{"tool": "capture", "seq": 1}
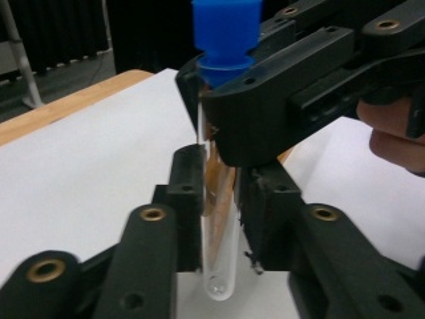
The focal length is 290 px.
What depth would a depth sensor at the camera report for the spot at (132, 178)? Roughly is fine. ~32 centimetres
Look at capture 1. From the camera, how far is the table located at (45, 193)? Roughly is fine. ~30 centimetres
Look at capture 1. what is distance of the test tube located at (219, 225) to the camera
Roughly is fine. ~9 centimetres
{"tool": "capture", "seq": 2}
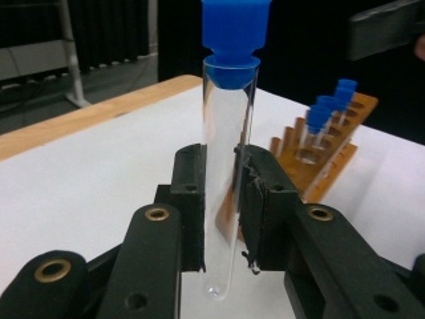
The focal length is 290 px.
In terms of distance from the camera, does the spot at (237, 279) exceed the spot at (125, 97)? no
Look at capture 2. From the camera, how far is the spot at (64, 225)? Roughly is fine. ~27 centimetres
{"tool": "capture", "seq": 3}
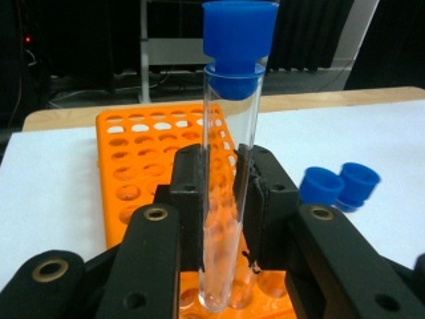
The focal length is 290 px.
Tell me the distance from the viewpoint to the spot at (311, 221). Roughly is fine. ~7 centimetres
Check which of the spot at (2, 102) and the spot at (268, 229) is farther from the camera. the spot at (2, 102)
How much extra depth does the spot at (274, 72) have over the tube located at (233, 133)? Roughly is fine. ~241 centimetres
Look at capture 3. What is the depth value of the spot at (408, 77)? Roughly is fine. ~124 centimetres
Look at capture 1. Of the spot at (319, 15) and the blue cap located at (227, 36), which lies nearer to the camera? the blue cap located at (227, 36)
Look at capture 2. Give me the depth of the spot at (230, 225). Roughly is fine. ~9 centimetres
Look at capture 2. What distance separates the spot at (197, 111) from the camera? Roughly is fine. ~49 centimetres
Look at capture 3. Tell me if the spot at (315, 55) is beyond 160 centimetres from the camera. yes
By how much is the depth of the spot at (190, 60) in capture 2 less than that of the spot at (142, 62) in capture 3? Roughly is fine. 23 centimetres
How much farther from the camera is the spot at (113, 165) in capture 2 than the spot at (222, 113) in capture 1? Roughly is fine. 27 centimetres
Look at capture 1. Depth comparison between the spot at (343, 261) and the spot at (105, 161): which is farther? the spot at (105, 161)
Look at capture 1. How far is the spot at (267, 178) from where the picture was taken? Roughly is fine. ~8 centimetres
